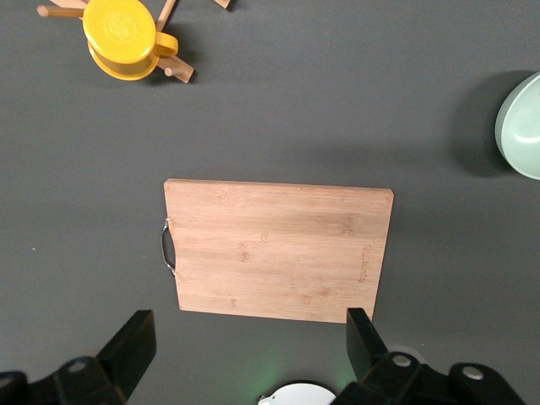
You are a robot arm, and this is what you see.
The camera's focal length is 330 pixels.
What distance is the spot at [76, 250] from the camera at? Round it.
Roughly 0.56 metres from the viewpoint.
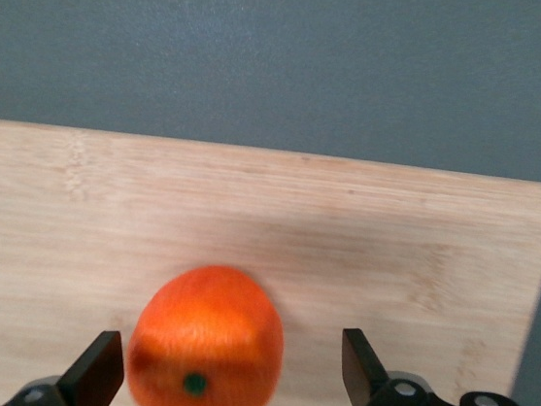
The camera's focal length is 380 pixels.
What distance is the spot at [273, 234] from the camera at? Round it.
Roughly 0.19 metres from the viewpoint.
